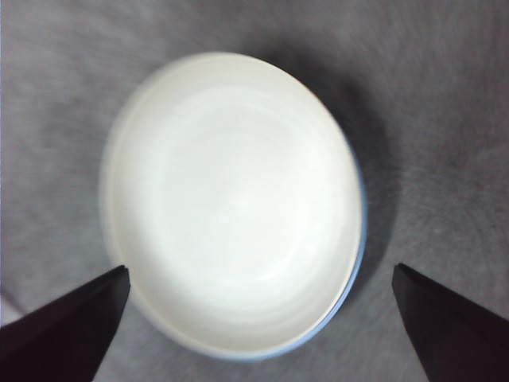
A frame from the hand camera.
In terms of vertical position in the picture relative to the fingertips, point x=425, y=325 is further down.
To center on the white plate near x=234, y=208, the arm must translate left.
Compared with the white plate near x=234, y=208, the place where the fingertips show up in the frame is lower.
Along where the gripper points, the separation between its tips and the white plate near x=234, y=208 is 13.6 cm.
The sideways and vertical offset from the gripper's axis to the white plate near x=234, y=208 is 2.0 cm left and 3.6 cm down.
